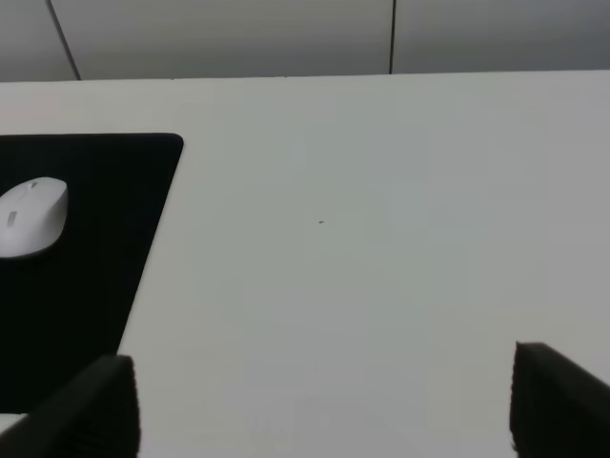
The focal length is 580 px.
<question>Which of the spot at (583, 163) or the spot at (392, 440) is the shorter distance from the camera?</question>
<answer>Comparing the spot at (583, 163) and the spot at (392, 440), the smaller distance from the camera belongs to the spot at (392, 440).</answer>
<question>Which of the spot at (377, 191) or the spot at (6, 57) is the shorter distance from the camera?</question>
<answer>Comparing the spot at (377, 191) and the spot at (6, 57), the smaller distance from the camera belongs to the spot at (377, 191).</answer>
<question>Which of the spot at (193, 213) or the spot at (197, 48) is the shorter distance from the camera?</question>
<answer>Comparing the spot at (193, 213) and the spot at (197, 48), the smaller distance from the camera belongs to the spot at (193, 213).</answer>
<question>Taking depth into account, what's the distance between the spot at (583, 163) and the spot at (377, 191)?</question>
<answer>As the crow flies, the spot at (583, 163) to the spot at (377, 191) is 7.8 inches.</answer>
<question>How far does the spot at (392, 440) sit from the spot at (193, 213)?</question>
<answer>A string stretched from the spot at (193, 213) to the spot at (392, 440) would measure 10.5 inches.</answer>
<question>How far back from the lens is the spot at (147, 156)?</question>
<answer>The distance from the camera to the spot at (147, 156) is 23.1 inches.</answer>
